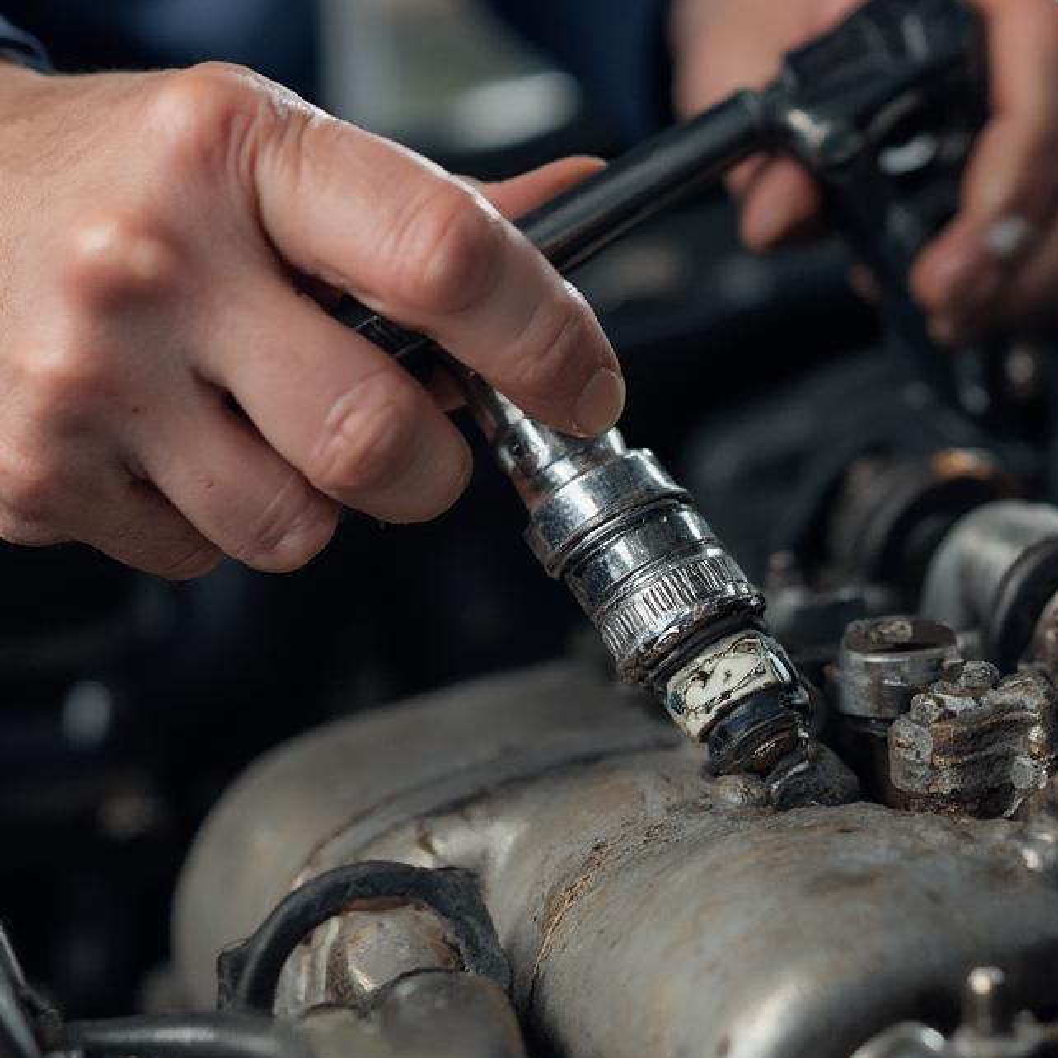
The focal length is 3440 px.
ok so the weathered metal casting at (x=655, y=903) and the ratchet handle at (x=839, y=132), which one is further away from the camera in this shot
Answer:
the ratchet handle
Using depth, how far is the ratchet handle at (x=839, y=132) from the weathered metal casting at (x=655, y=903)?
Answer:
0.274 m
